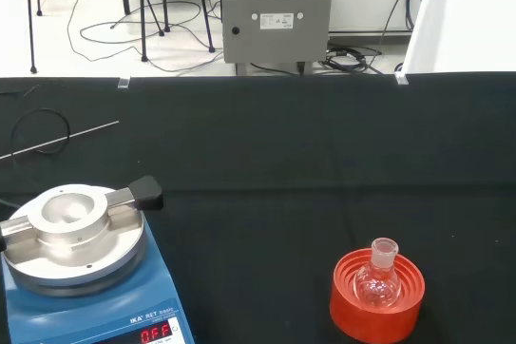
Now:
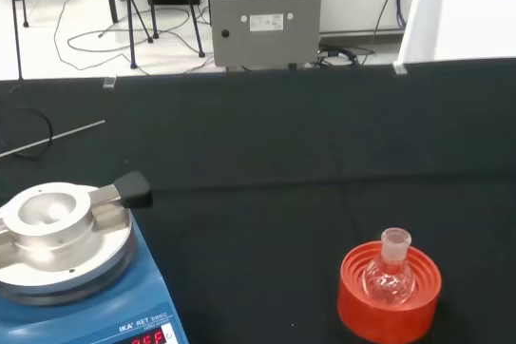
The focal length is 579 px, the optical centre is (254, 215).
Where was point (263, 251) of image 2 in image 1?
[264, 252]
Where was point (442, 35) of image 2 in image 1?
[443, 46]
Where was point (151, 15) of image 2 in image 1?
[163, 8]
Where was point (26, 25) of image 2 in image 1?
[39, 13]
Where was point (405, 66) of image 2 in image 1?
[406, 76]
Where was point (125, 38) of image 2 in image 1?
[137, 30]
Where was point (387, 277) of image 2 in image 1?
[375, 282]
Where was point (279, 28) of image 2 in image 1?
[289, 26]
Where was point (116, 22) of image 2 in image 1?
[128, 13]
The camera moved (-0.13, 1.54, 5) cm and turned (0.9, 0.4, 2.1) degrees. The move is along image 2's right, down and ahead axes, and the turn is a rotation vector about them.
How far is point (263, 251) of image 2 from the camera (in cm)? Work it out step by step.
Match in image 1: (264, 252)
Lens distortion: small
Corrected for the turn = (264, 252) rotated by (-0.9, -0.4, -2.1) degrees = (261, 261)
Parallax in y = 261 - 251 = 10 px
Pixels from centre = 261 - 215 = 46 px
Depth = (focal length × move down - pixels from centre × move ahead) / parallax = (579 × 1.54 - 46 × 5) / 10 = (891.66 - 230) / 10 = 661.66 / 10 = 66.2 cm
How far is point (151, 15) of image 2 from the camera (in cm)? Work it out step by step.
Match in image 1: (163, 8)
Lens distortion: small
Corrected for the turn = (163, 8) rotated by (-0.9, -0.4, -2.1) degrees = (152, 21)
Parallax in y = 21 - 15 = 6 px, too small to triangulate
Depth ≈ 298.5 cm
